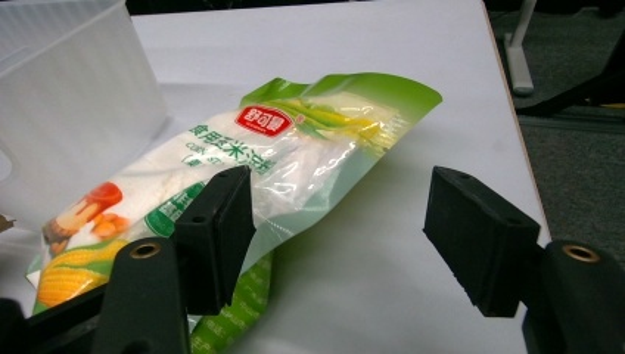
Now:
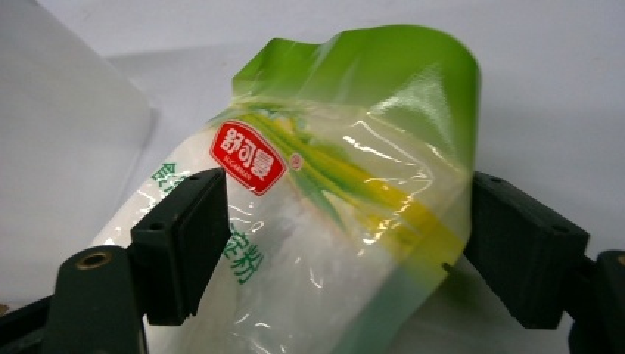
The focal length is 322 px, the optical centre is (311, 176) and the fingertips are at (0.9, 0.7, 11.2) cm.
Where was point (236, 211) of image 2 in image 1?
[254, 146]
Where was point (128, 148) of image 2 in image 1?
[142, 138]
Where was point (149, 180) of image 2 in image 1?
[186, 132]
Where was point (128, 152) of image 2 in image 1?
[141, 141]
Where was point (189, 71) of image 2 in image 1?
[201, 97]
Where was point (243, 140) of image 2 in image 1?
[262, 114]
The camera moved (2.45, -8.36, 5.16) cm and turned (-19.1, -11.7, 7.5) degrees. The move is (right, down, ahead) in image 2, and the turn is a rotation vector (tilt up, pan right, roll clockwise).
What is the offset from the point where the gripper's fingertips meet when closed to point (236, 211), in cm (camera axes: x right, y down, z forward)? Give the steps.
Same point in image 1: (254, 146)
Lens distortion: small
Corrected for the turn = (254, 146) rotated by (19.1, 11.7, -7.5) degrees = (308, 35)
Parallax in y = 35 - 211 = -176 px
Pixels from centre = 35 - 176 = -141 px
Depth = (focal length * move down - pixels from centre * move ahead) / parallax = (322 * (-8.36) - (-141) * 5.16) / (-176) = (-2691.92 - (-727.56)) / (-176) = -1964.36 / (-176) = 11.2 cm
Right of the camera = (x - centre x) * depth / focal length = (236 - 311) * 11.2 / 322 = -2.6 cm
Down from the camera = (y - centre y) * depth / focal length = (211 - 176) * 11.2 / 322 = 1.2 cm
Offset = (right, down, depth) - fingertips = (-2.6, 1.2, 11.2) - (0.9, 0.7, 11.2) = (-3.5, 0.5, 0.0) cm
Would the fingertips close on that exact spot? maybe
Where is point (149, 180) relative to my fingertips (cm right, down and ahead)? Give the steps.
Same point in image 1: (186, 132)
Lens distortion: small
Corrected for the turn = (186, 132) rotated by (19.1, 11.7, -7.5) degrees = (237, 33)
Parallax in y = 33 - 180 = -147 px
Pixels from centre = 33 - 176 = -143 px
Depth = (focal length * move down - pixels from centre * move ahead) / parallax = (322 * (-8.36) - (-143) * 5.16) / (-147) = (-2691.92 - (-737.88)) / (-147) = -1954.04 / (-147) = 13.3 cm
Right of the camera = (x - centre x) * depth / focal length = (149 - 311) * 13.3 / 322 = -6.7 cm
Down from the camera = (y - centre y) * depth / focal length = (180 - 176) * 13.3 / 322 = 0.2 cm
Offset = (right, down, depth) - fingertips = (-6.7, 0.2, 13.3) - (0.9, 0.7, 11.2) = (-7.6, -0.5, 2.1) cm
Would the fingertips close on that exact spot? no
